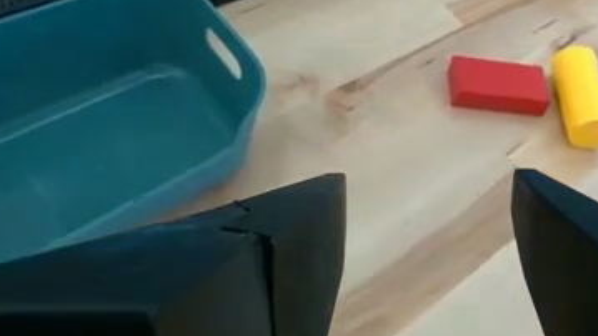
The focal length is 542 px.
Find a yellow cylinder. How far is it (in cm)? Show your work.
Pixel: (584, 95)
Edges: (568, 47), (597, 148)
Apparent size = √((597 − 568)² + (148 − 47)²) = 105 px
Physical size ≈ 6.8 cm
Depth = focal length × physical size / apparent size = 542 × 6.8 / 105 = 35.1 cm
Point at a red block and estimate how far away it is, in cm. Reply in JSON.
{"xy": [498, 83], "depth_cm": 33.5}
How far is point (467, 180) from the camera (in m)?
0.304
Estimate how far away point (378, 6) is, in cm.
38.0
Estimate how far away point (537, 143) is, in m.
0.329
